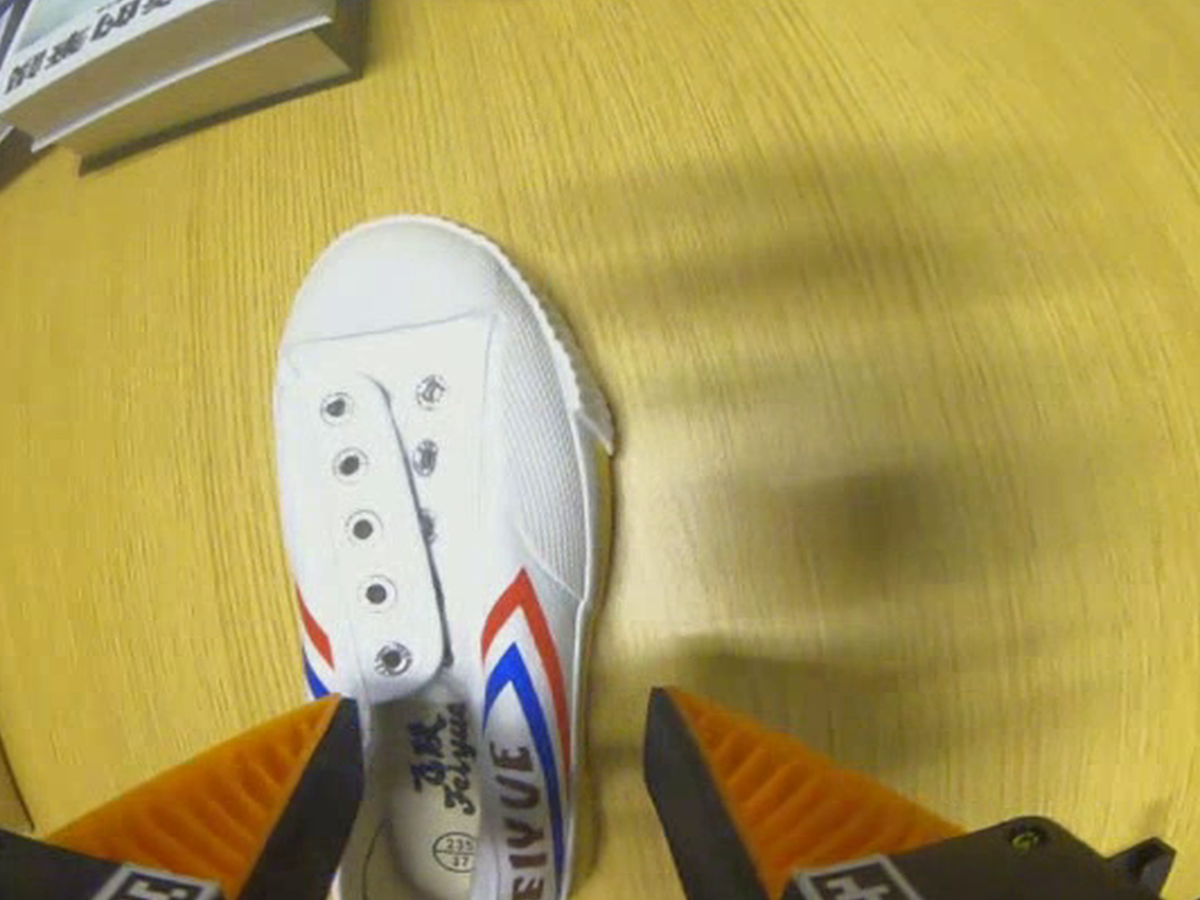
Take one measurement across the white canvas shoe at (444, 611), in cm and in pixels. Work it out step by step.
True span ≈ 7.3 cm
Opposite edges: (301, 611), (596, 611)
Span in pixels = 596 − 301 = 295 px
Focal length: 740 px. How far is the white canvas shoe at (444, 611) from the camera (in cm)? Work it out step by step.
Distance = focal length × true span / span in pixels = 740 × 7.3 / 295 = 18.3 cm
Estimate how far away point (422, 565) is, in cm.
17.0
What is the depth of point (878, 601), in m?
0.175
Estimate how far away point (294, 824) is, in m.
0.096
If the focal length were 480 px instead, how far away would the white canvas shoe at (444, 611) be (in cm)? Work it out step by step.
Distance = focal length × true span / span in pixels = 480 × 7.3 / 295 = 11.9 cm
